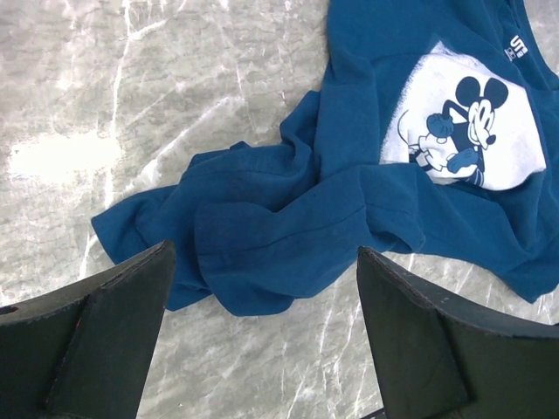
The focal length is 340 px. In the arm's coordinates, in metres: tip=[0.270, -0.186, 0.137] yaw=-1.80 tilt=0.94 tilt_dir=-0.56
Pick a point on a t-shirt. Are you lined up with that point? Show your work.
T-shirt: at (422, 150)
Where the gripper would land if lowered vertically: (223, 238)
Gap right in the image ≈ 0.184 m
Gap up in the image ≈ 0.073 m
Image right, in the arm's axes = (cos(yaw), sin(yaw)) = (cos(-1.80), sin(-1.80)) = (-0.227, -0.974)
Image up, in the arm's axes = (-sin(yaw), cos(yaw)) = (0.974, -0.227)
Move = gap right × image right + gap up × image up = 0.184 × (-0.227, -0.974) + 0.073 × (0.974, -0.227) = (0.029, -0.196) m
Target = tip + move = (0.270, -0.186) + (0.029, -0.196) = (0.299, -0.382) m
Length of the move = √(0.029² + (-0.196)²) = 0.198 m
Lined up (within 0.02 m)? 0.198 ≥ 0.02, so no
